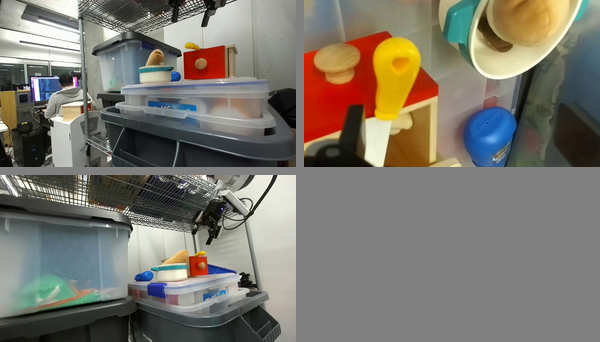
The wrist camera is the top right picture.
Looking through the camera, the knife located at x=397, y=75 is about 8 in away.
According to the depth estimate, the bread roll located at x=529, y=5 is 9 in from the camera.
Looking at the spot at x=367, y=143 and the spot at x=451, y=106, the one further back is the spot at x=451, y=106.
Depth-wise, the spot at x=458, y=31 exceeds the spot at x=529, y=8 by 2 in.
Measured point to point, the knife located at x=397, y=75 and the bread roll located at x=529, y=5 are 4 in apart.
